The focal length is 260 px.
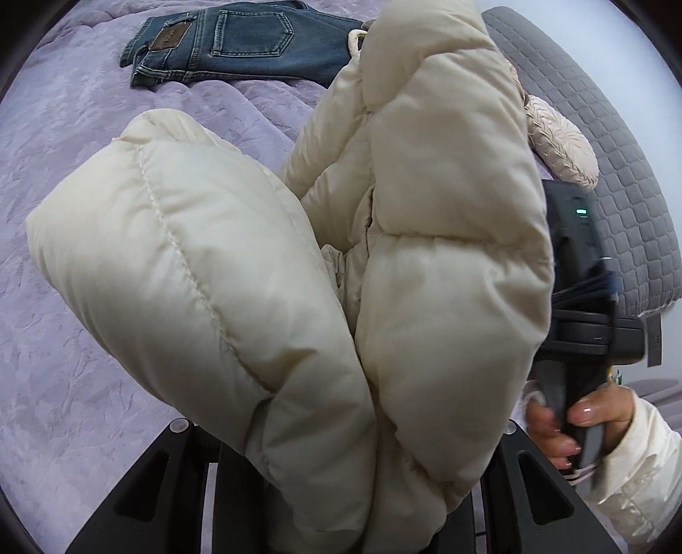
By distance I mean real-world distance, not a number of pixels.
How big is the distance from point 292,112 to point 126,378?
0.354 m

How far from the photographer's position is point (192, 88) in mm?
238

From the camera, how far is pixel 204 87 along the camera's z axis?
245 millimetres

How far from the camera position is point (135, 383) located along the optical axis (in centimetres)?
13.8

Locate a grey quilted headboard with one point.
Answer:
(630, 179)

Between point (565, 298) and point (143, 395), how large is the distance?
0.273m

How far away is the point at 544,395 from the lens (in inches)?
5.07

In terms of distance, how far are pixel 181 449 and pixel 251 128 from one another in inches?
12.68

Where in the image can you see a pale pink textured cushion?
[562,144]

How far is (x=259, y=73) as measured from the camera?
0.277 meters

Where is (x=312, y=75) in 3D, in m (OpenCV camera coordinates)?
(-0.050, -0.348, 0.317)

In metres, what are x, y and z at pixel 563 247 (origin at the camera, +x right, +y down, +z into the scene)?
(0.134, -0.026, 0.116)

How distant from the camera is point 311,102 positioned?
0.313 meters

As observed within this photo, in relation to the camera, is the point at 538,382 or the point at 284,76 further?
the point at 284,76

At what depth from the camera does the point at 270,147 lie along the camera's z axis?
10.21 inches

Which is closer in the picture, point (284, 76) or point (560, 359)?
point (560, 359)

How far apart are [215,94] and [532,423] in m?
0.484

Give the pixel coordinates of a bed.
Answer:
[42,341]

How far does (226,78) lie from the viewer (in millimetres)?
261
